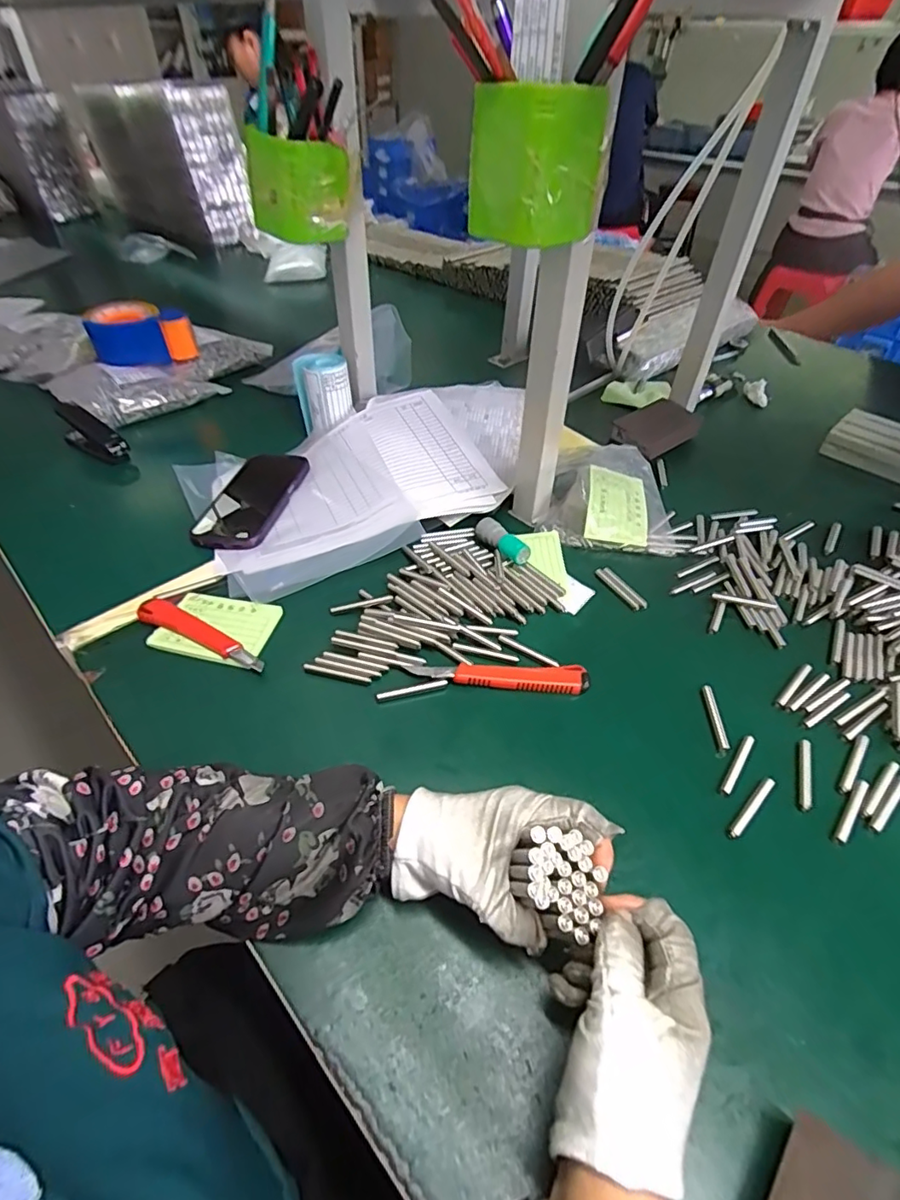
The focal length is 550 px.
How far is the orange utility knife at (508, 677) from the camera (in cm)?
45.9
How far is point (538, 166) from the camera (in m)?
0.34
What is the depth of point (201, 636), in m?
0.48
